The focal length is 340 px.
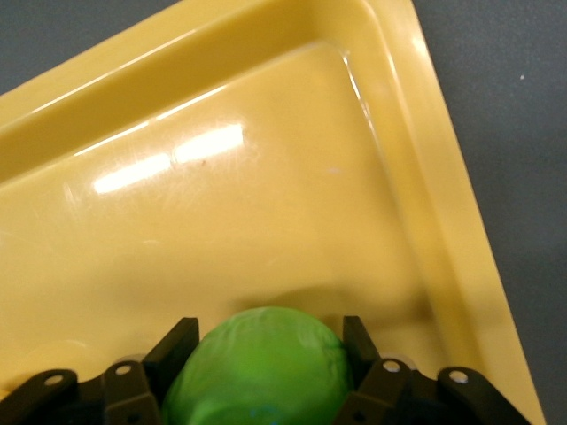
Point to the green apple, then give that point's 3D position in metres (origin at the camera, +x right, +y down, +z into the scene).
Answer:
(261, 363), at (-0.008, 0.050, 0.113)

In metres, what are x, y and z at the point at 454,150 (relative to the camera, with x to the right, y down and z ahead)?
(0.063, -0.024, 0.127)

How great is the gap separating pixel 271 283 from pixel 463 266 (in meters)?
0.09

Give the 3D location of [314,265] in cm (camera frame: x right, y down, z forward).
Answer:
(1.4, 2.5, 16.6)

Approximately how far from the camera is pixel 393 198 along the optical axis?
0.15 metres

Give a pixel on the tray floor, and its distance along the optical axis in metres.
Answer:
(266, 177), 0.164 metres

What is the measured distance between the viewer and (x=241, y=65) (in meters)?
0.16

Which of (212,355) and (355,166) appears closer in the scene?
(212,355)

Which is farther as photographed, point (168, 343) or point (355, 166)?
point (355, 166)

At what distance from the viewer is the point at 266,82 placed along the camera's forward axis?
0.16 m

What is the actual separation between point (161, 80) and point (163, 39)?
21mm

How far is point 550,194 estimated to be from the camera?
0.14 meters

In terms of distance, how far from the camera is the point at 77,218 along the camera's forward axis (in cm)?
18.4

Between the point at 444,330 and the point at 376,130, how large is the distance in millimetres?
97

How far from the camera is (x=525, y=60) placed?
140mm

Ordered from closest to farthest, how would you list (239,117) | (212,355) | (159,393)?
(159,393)
(212,355)
(239,117)

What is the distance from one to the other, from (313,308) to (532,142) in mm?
122

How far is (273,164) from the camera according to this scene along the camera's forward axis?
162 mm

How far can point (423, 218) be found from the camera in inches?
5.66
